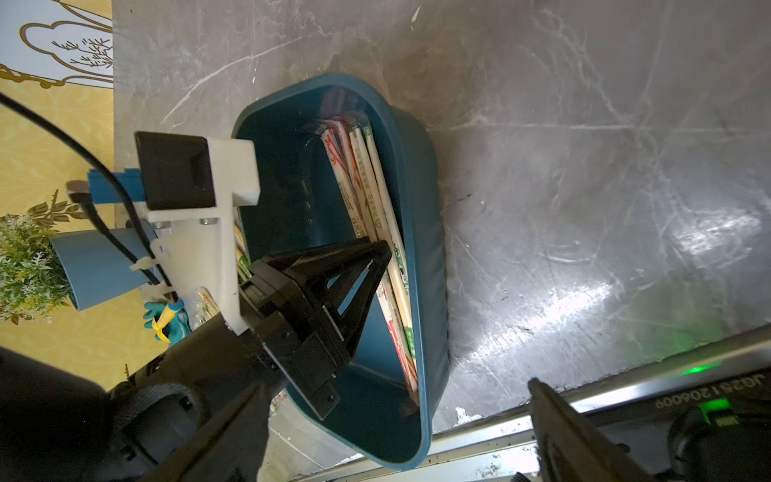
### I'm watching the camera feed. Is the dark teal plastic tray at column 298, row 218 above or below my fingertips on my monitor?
In the frame, the dark teal plastic tray at column 298, row 218 is above the fingertips.

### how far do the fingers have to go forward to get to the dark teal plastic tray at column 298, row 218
Around 167 mm to go.

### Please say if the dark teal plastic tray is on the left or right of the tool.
Left, I think.

